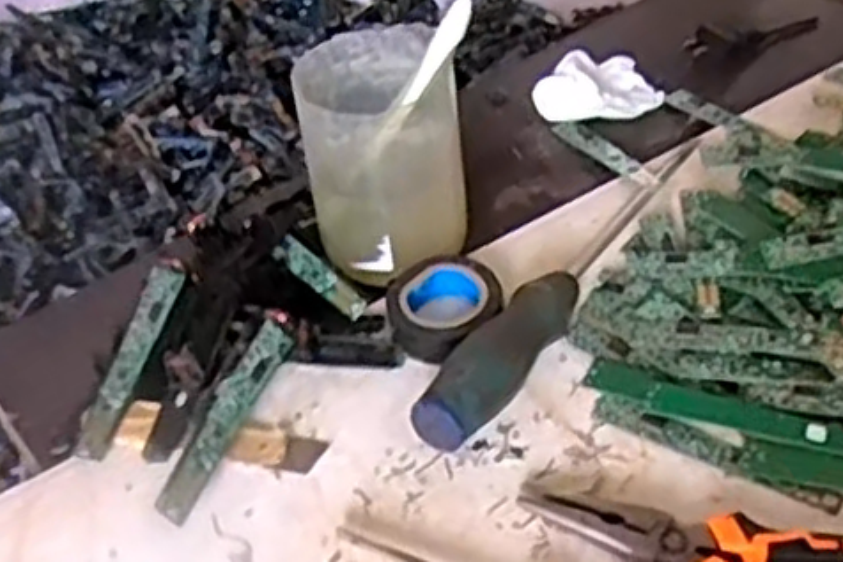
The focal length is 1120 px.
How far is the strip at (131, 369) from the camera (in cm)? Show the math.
Edge pixels: (171, 266), (84, 458)
Real size across the line of sight ≈ 9.5 cm
Size in the image = √((171 - 84)² + (458 - 266)²) = 211 px
Distance from the camera = focal length × real size / size in the image = 1120 × 9.5 / 211 = 50.4 cm
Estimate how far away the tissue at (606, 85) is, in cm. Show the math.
Edge pixels: (531, 98), (664, 93)
Real size across the line of sight ≈ 7.8 cm
Size in the image = √((664 - 531)² + (98 - 93)²) = 133 px
Distance from the camera = focal length × real size / size in the image = 1120 × 7.8 / 133 = 65.7 cm
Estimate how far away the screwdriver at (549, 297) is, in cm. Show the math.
Edge pixels: (412, 428), (698, 141)
Real size across the line of sight ≈ 18.6 cm
Size in the image = √((698 - 412)² + (428 - 141)²) = 405 px
Distance from the camera = focal length × real size / size in the image = 1120 × 18.6 / 405 = 51.4 cm
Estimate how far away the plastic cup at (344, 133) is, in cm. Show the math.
Edge pixels: (346, 32), (388, 283)
Real size across the line of sight ≈ 12.3 cm
Size in the image = √((388 - 346)² + (283 - 32)²) = 254 px
Distance from the camera = focal length × real size / size in the image = 1120 × 12.3 / 254 = 54.2 cm
